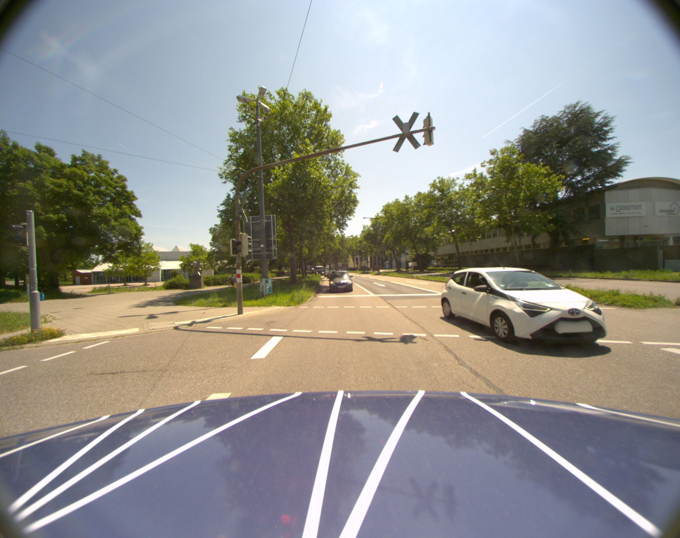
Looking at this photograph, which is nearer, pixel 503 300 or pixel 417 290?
pixel 503 300

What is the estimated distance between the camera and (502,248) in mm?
40377

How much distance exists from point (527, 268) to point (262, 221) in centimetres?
3888

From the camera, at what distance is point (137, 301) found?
53.7ft

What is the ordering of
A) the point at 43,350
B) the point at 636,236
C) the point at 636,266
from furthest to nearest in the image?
the point at 636,236
the point at 636,266
the point at 43,350

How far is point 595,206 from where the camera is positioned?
85.3ft

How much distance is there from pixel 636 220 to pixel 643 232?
5.08 ft

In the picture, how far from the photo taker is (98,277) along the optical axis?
71.3 metres

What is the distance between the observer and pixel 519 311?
15.7ft

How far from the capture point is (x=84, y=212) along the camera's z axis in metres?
18.7

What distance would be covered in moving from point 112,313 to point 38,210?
42.2ft

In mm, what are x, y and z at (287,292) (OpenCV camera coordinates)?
(-3758, 1451, 16662)

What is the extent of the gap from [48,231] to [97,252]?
5146 millimetres

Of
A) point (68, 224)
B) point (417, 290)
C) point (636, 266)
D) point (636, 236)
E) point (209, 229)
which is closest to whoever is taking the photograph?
point (417, 290)

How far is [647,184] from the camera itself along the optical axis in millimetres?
25396

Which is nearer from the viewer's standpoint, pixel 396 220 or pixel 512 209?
pixel 512 209

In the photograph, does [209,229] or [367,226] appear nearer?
[209,229]

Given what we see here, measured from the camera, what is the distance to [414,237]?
4620 centimetres

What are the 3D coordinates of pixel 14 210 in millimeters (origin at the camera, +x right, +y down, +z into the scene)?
(-25635, -4789, 18700)

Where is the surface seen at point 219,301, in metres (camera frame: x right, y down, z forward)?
(-6.85, 1.69, 13.43)

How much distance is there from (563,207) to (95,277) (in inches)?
4228

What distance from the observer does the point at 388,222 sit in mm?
49731

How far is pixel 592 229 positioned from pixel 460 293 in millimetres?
32310
